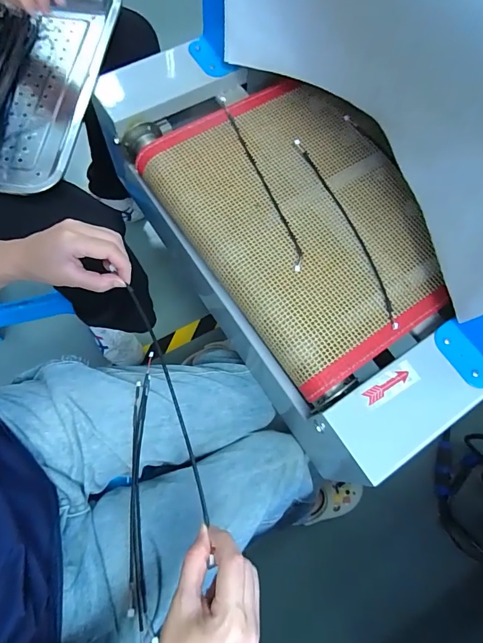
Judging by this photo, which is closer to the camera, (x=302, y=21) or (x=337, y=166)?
(x=302, y=21)

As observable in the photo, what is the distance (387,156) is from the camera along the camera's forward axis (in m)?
0.529

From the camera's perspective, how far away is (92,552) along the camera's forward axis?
397 millimetres

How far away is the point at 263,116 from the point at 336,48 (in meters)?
0.129

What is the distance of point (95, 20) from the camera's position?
59.7 centimetres

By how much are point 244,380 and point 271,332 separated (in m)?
0.147

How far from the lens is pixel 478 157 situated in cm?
35.7

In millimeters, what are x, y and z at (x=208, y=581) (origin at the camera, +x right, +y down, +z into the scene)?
(-26, 203, 301)

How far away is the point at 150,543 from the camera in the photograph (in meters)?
0.419

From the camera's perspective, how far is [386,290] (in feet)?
1.547

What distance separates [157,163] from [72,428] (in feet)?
1.136

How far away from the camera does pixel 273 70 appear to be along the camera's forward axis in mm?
519

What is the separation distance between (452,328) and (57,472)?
0.472 metres

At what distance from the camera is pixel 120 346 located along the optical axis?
957 millimetres

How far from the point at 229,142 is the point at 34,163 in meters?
0.257

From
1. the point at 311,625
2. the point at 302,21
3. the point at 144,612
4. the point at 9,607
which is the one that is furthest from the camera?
the point at 311,625

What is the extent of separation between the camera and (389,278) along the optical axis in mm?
476

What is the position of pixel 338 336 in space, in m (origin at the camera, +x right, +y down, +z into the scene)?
(0.111, 0.017, 0.440)

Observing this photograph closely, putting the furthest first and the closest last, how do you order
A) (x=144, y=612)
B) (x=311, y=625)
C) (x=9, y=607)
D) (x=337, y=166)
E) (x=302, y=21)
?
(x=311, y=625), (x=337, y=166), (x=302, y=21), (x=144, y=612), (x=9, y=607)

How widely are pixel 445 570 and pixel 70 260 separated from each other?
41.46 inches

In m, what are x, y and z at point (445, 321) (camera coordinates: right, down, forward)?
(0.232, 0.000, 0.439)

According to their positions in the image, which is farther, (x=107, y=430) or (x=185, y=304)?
(x=185, y=304)

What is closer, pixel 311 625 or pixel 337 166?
pixel 337 166
